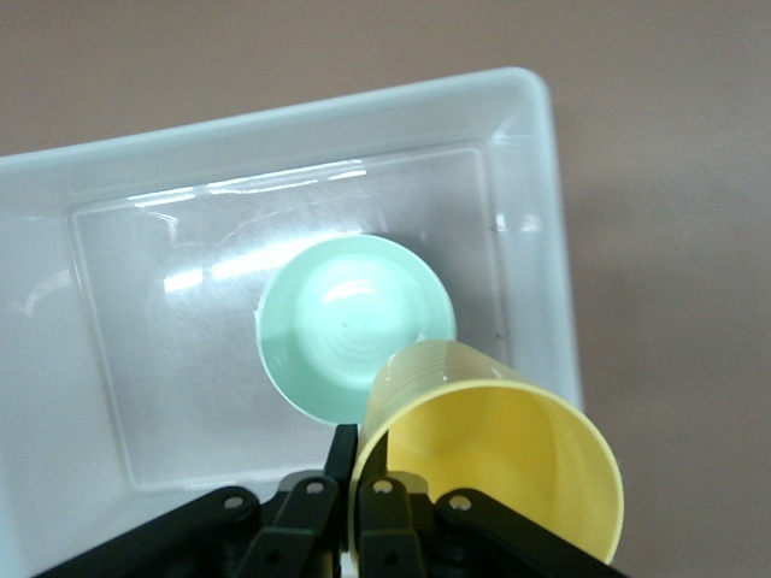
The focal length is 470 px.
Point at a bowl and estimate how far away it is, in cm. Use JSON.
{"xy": [348, 319], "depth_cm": 32.6}
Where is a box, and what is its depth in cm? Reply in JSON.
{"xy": [302, 114], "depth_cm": 21.3}
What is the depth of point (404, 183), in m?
0.31
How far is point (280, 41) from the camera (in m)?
0.31
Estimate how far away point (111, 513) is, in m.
0.32
